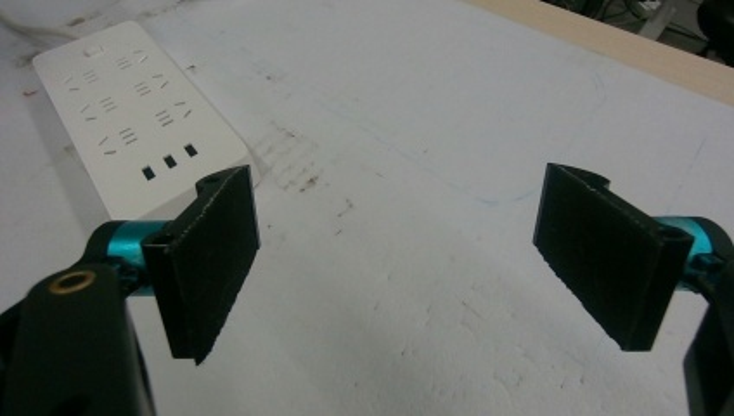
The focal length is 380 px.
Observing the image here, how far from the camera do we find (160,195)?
8.54 inches

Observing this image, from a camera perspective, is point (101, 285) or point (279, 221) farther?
point (279, 221)

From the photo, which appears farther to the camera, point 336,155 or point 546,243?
point 336,155

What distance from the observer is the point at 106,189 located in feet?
0.726

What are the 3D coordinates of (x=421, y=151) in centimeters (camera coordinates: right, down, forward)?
(3.9, -4.0, 26.7)

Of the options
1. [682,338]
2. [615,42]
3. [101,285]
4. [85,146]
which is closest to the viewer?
[101,285]

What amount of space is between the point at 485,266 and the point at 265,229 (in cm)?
13.4

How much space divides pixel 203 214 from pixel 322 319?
134 mm

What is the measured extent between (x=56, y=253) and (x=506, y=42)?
38.0cm

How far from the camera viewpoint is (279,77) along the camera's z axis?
323 millimetres

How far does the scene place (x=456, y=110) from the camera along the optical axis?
0.289 metres

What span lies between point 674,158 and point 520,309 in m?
0.164

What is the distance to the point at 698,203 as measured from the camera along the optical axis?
9.18 inches

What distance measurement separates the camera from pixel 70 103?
0.879 feet

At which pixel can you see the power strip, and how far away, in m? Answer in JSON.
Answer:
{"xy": [137, 104], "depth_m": 0.264}

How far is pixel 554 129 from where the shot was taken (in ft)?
0.899

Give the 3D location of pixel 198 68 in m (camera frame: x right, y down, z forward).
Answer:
(-0.150, -0.124, 0.335)

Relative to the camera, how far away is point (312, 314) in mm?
204
